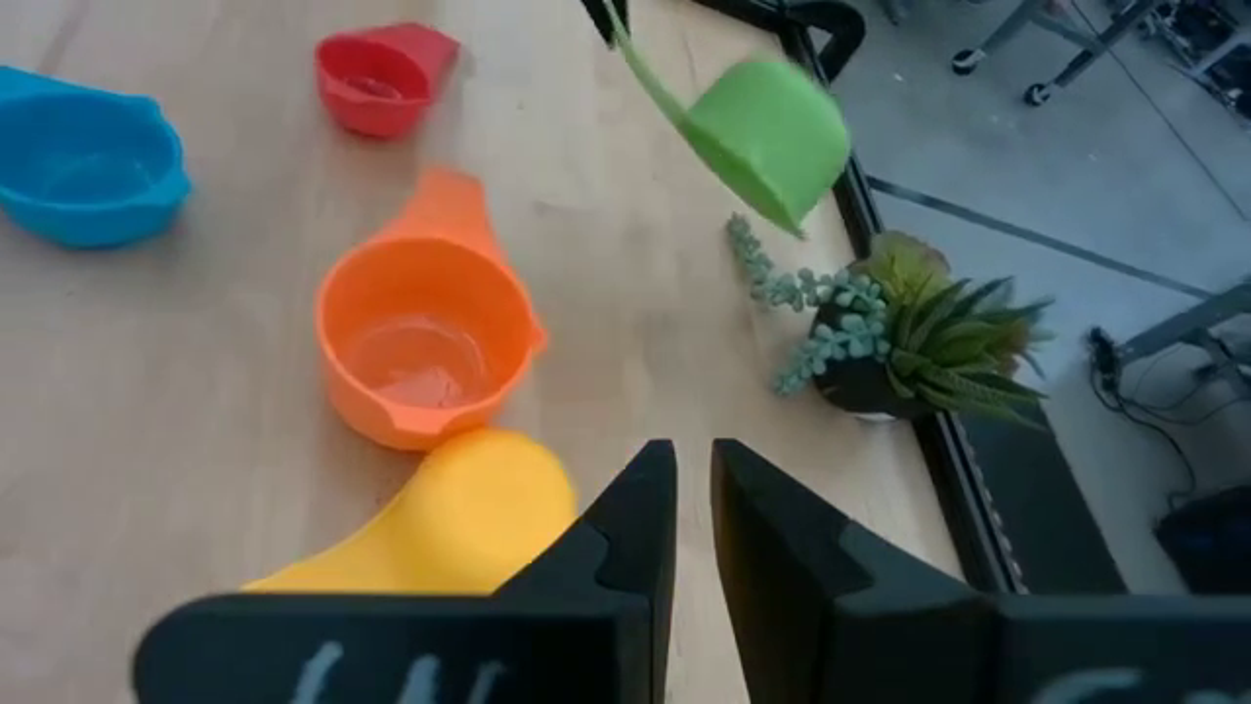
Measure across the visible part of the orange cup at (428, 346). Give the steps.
Real size: about 8.7 cm
Opposite edges: (379, 230), (463, 428)
Apparent size = sqrt((463 - 379)^2 + (428 - 230)^2) = 215 px
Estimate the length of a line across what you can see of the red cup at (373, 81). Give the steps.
Real size: about 6.5 cm
Opposite edges: (319, 81), (442, 81)
Apparent size = 442 - 319 = 123 px
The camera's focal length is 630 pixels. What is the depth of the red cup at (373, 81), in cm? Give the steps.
Depth = focal length * real size / apparent size = 630 * 6.5 / 123 = 33.3 cm
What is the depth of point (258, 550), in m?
0.23
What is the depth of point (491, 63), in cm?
42.0
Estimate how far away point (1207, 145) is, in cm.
432.0
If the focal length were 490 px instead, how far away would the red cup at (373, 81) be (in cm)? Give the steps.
Depth = focal length * real size / apparent size = 490 * 6.5 / 123 = 25.9 cm
